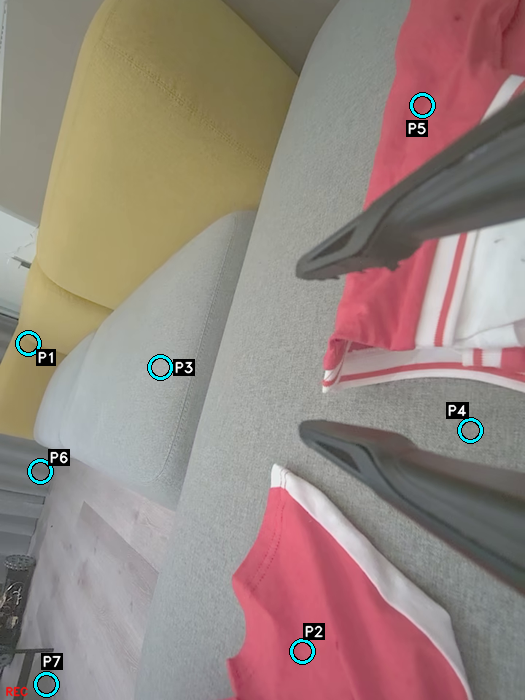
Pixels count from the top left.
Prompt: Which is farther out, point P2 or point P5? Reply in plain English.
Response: Between point P2 and point P5, the greater distance from the camera belongs to point P5.

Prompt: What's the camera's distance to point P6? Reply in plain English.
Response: The camera is separated from point P6 by 3166 millimetres.

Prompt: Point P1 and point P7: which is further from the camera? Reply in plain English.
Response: Of the pair point P1 and point P7, the one farther out is point P1.

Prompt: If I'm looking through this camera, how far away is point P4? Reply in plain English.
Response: Relative to the camera, point P4 sits at a depth of 160 millimetres.

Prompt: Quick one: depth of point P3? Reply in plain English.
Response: The depth of point P3 is 628 millimetres.

